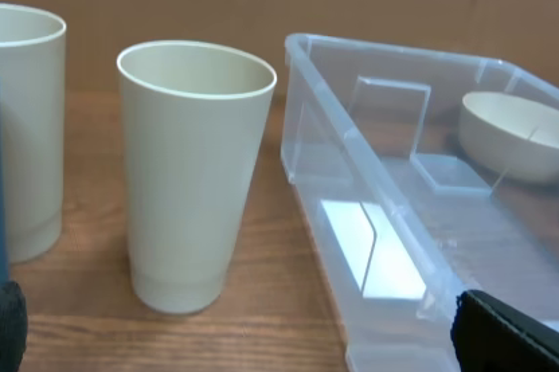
The container @ (500, 242): nearer than 20 cm to the end effector's fingertips?
A: No
B: Yes

A: No

lateral delta fingertips to the bowl @ (524, 140)
A: right by 28.3 cm
B: left by 28.3 cm

A: right by 28.3 cm

Would the bowl @ (524, 140) remain out ahead of the end effector after it moves 20 cm forward?
A: No
B: Yes

B: Yes

